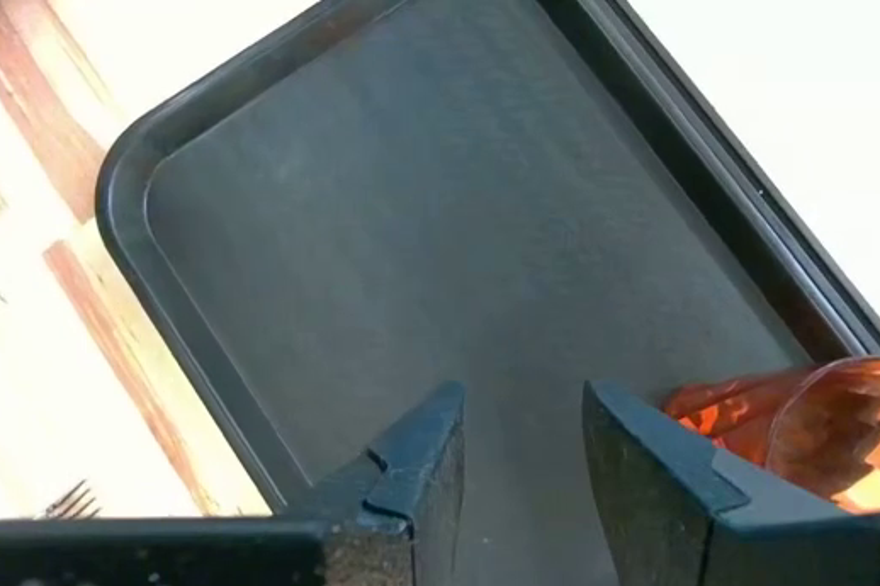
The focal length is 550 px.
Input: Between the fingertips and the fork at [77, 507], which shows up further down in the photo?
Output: The fork at [77, 507]
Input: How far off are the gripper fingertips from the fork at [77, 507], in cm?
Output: 38.6 cm
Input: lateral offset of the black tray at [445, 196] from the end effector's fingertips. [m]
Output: Left by 0.032 m
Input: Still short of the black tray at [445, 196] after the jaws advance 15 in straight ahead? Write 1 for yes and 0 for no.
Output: 0
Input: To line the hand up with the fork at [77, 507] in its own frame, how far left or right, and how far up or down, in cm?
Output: Left by 27.3 cm, down by 19.3 cm
